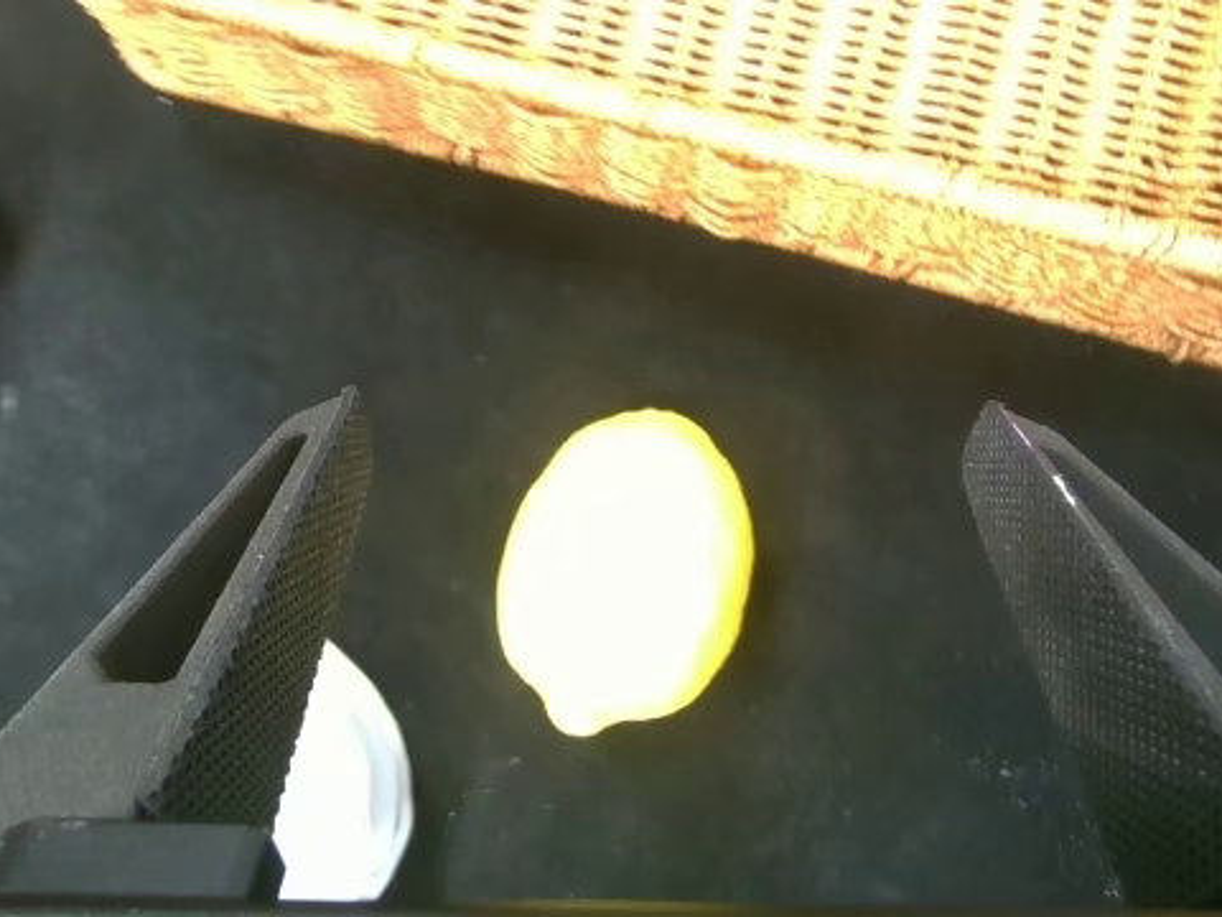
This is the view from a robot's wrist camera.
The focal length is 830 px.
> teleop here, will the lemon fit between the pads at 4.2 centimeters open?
Nope
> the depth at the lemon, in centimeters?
21.1 centimeters
